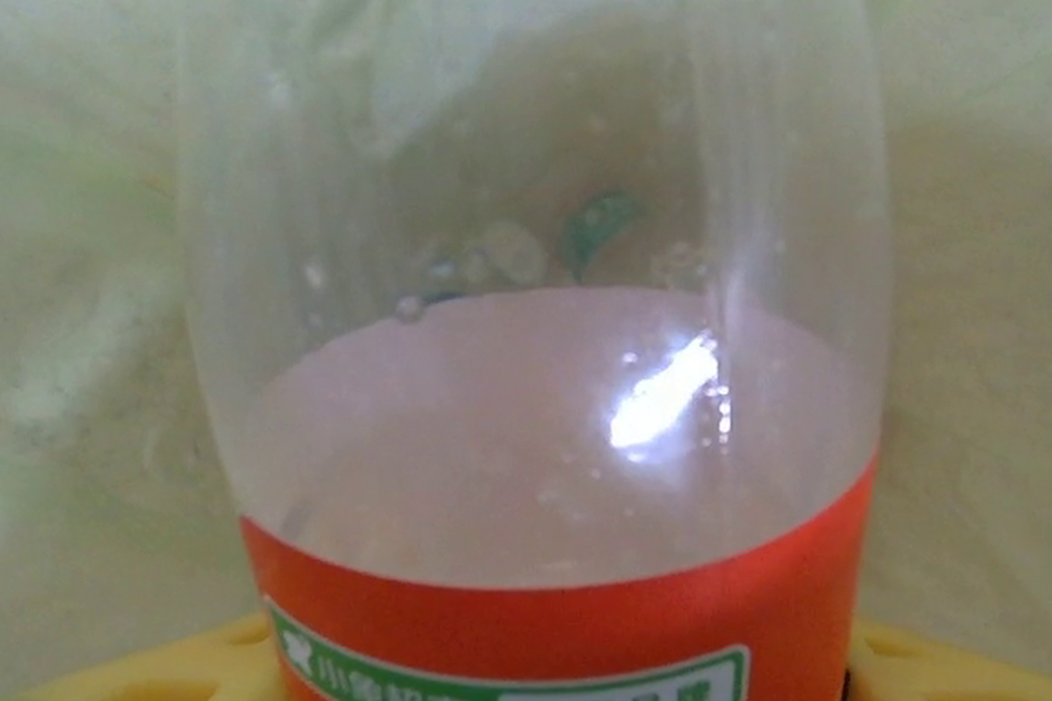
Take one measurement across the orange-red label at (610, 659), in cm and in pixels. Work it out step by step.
True size: about 5.2 cm
Edge pixels: (289, 684), (847, 641)
Size in pixels = sqrt((847 - 289)^2 + (684 - 641)^2) = 560 px
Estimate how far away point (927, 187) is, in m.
0.160
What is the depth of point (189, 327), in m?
0.179
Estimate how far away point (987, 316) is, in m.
0.161
